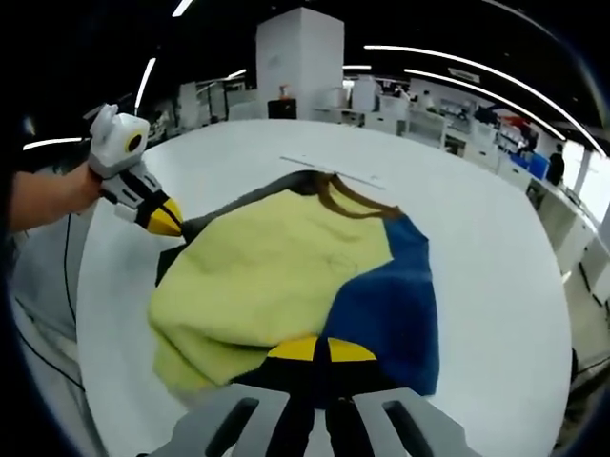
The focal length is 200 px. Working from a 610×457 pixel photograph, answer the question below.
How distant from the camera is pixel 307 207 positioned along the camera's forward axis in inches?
10.39

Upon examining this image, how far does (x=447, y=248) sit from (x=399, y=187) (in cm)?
17.4

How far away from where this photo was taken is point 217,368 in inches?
4.39

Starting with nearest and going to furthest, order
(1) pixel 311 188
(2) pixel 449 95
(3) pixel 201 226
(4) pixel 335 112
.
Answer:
(3) pixel 201 226, (1) pixel 311 188, (4) pixel 335 112, (2) pixel 449 95

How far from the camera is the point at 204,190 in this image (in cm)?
35.3

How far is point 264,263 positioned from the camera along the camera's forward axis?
171 millimetres

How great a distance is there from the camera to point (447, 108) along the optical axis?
3.84 meters

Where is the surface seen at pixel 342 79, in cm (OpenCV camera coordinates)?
(44.2, -263.8, 243.0)

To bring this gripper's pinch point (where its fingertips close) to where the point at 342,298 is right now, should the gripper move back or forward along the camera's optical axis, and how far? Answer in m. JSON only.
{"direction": "forward", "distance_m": 0.026}

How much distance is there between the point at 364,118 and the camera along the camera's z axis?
193.1cm

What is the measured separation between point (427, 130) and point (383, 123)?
1.611ft

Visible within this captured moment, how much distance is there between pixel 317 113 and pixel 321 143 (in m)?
2.38

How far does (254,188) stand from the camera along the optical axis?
1.134 ft

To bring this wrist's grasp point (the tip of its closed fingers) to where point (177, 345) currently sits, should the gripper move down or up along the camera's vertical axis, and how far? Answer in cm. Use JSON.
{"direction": "down", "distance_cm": 1.9}

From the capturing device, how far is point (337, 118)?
2.53m

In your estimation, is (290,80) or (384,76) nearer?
(290,80)

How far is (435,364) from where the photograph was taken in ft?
0.38

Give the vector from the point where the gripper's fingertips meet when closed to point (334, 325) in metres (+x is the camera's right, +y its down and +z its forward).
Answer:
(0.002, 0.003, 0.008)

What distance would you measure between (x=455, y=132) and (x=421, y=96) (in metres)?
4.44

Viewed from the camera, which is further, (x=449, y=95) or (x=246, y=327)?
(x=449, y=95)

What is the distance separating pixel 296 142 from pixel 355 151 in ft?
0.68

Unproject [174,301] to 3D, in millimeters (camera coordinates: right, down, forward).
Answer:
(-105, 43, 121)

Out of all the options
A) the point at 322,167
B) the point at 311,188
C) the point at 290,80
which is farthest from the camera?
the point at 290,80

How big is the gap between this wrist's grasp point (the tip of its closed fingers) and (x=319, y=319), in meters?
0.01

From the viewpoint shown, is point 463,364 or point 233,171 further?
point 233,171

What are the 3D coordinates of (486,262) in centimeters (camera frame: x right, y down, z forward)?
(23.9, 2.6, 20.6)

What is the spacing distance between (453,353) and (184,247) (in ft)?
1.05
